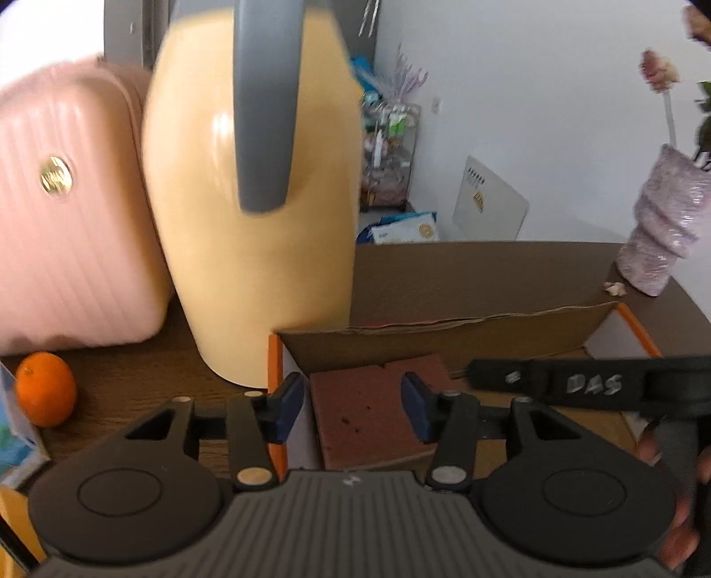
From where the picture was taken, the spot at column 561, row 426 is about 71 millimeters away.
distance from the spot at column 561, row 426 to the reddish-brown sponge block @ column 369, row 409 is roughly 152 millimeters
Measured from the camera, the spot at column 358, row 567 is 36 millimeters away.
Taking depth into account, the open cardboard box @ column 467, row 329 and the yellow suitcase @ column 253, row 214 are 175 millimeters apart.
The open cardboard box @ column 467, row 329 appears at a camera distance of 241 millimeters.
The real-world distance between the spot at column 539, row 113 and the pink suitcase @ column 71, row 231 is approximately 1175 millimeters.
